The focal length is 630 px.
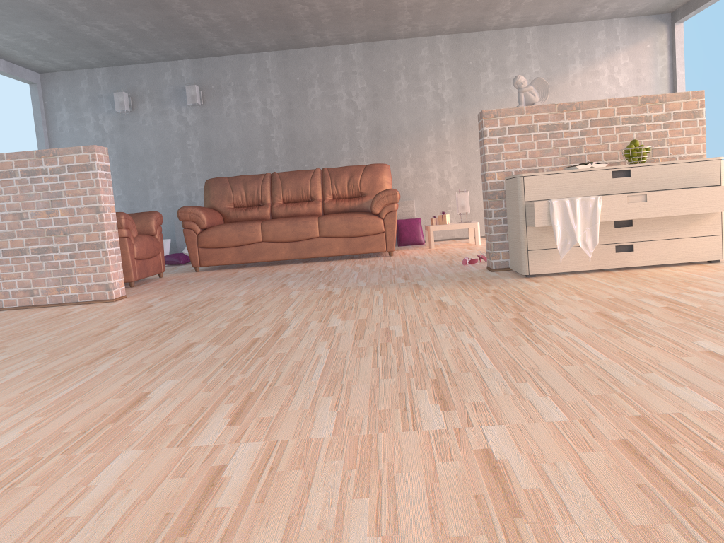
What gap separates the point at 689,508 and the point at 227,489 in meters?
0.78

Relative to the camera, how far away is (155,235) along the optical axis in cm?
578

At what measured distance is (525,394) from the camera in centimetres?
156

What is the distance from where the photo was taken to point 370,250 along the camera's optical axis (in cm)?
609

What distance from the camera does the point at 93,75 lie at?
7.72 meters

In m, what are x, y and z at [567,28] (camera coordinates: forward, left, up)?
(7.48, -2.45, 2.90)

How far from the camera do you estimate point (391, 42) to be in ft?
24.8

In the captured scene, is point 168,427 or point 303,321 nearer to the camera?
point 168,427

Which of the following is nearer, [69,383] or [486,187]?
[69,383]

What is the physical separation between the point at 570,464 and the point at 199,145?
731cm

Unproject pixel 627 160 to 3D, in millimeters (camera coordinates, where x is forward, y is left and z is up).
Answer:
(4058, -1718, 716)

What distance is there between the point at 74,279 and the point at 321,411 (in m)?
3.29

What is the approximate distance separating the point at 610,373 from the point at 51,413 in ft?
5.04

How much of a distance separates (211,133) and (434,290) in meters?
5.14

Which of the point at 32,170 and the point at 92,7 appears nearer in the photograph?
the point at 32,170

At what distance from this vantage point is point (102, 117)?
7.77 meters

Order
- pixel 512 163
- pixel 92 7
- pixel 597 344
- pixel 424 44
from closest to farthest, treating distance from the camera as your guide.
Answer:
pixel 597 344 → pixel 512 163 → pixel 92 7 → pixel 424 44

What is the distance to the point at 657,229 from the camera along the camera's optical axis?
365 cm

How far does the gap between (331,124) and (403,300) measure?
193 inches

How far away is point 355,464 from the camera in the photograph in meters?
1.22

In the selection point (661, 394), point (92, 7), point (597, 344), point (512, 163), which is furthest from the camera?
point (92, 7)

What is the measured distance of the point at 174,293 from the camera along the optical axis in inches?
175

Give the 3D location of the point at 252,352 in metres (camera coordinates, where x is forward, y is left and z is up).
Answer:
(2.31, 0.40, -0.30)
